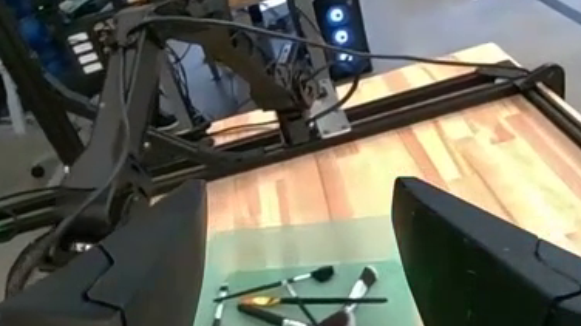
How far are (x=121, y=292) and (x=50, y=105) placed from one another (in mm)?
760

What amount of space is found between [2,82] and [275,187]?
73.72 inches

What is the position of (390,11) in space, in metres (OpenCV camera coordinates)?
(0.654, -1.001, 3.294)

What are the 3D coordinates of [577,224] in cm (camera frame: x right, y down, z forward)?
(33.3, 7.1, 61.1)

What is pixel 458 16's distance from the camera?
9.833 ft

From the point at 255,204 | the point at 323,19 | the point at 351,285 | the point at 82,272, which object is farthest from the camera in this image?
the point at 323,19

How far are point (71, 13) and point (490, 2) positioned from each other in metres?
2.406

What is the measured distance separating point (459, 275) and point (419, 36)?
3.008 metres

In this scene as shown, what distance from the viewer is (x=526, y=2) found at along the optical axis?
2.921m

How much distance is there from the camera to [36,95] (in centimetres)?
71.7

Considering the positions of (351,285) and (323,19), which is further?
(323,19)

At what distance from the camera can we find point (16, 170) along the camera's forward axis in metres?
2.859

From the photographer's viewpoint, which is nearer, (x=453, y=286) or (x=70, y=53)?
(x=453, y=286)

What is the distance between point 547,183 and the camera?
0.670 metres

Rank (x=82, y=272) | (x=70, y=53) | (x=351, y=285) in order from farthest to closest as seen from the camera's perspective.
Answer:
(x=70, y=53), (x=351, y=285), (x=82, y=272)

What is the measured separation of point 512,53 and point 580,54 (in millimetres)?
294

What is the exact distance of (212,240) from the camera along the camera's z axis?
2.393ft

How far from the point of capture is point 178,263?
8.2 cm

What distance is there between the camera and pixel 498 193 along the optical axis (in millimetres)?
677

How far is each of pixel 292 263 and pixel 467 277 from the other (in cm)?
59.9

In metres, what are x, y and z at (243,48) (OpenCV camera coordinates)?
(-0.061, -0.146, 0.632)

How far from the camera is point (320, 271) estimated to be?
0.643m
